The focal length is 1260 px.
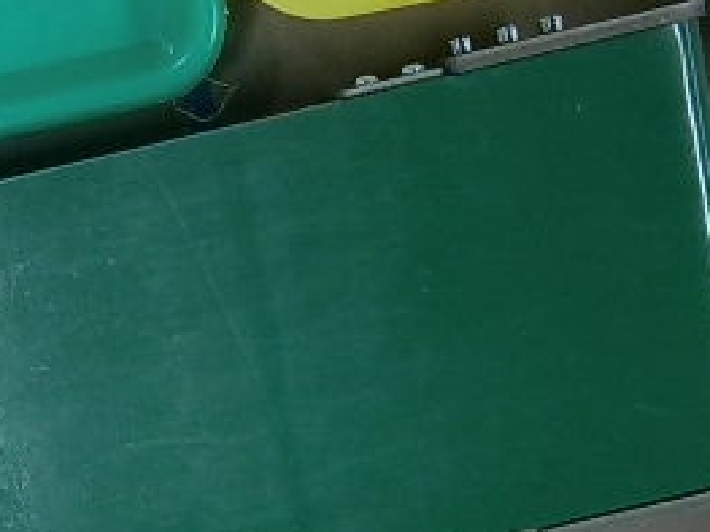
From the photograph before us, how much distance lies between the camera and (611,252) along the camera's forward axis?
0.401m

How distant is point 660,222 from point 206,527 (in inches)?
6.82

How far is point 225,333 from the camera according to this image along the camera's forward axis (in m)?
0.392

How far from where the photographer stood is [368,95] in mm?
387

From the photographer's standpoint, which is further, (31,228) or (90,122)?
(90,122)

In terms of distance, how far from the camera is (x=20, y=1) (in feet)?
1.437

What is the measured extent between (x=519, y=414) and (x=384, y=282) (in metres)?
0.062

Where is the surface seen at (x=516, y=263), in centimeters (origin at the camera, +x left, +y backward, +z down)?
(-5.1, -39.9, -0.1)

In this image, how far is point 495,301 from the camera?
400 millimetres

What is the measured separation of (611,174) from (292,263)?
0.336ft

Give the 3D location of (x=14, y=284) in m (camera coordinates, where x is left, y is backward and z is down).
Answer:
(0.105, -0.385, 0.006)

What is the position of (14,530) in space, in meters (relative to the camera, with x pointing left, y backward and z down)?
(0.109, -0.394, 0.085)

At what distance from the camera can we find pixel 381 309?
0.396m

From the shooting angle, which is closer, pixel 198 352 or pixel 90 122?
pixel 198 352

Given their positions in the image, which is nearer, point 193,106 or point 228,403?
point 228,403

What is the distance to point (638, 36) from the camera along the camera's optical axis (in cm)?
39.3

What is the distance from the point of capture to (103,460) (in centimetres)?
39.4

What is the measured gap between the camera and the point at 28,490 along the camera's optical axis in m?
0.392

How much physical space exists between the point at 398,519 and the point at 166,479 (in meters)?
0.076

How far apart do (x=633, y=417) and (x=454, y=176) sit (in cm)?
9.8

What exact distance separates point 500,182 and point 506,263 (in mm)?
25
